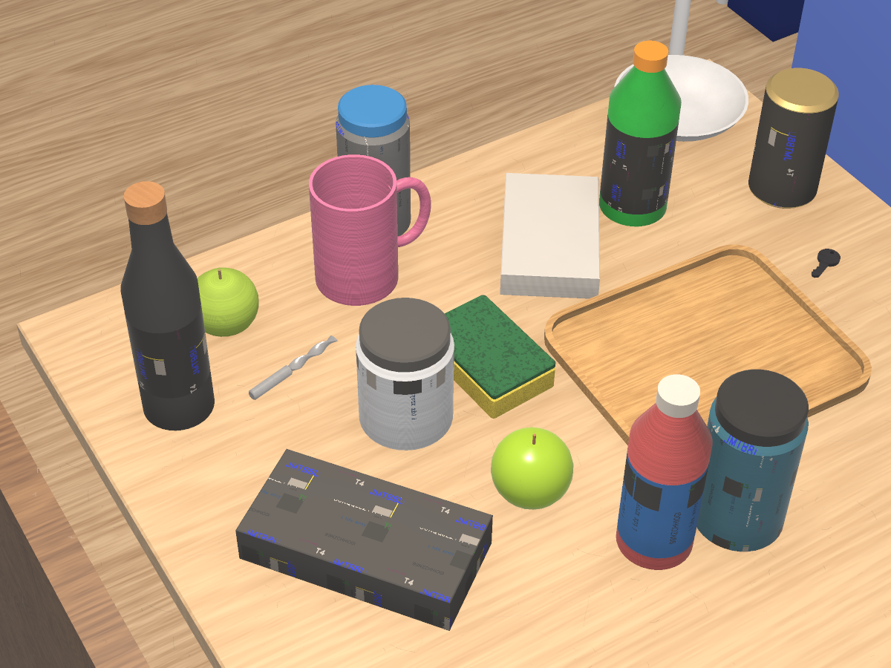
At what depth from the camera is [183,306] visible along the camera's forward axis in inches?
48.75

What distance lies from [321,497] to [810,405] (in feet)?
1.375

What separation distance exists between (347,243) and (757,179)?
1.354ft

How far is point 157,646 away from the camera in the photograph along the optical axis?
87.81 inches

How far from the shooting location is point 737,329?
141.2cm

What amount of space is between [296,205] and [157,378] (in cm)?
162.7

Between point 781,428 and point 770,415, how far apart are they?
0.047 feet

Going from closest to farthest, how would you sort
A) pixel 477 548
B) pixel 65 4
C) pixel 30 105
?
pixel 477 548
pixel 30 105
pixel 65 4

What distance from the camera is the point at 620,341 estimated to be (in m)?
1.401

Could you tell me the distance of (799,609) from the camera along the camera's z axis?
3.963 ft

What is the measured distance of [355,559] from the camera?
119.2 centimetres

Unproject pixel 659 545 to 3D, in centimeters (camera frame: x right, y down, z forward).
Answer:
(16.2, 16.0, 121.1)

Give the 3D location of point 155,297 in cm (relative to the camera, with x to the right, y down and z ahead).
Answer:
(-22.2, -2.8, 122.5)

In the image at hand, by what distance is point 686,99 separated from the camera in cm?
164.5

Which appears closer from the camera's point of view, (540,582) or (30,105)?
(540,582)

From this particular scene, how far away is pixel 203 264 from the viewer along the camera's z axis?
57.89 inches

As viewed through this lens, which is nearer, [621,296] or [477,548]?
[477,548]
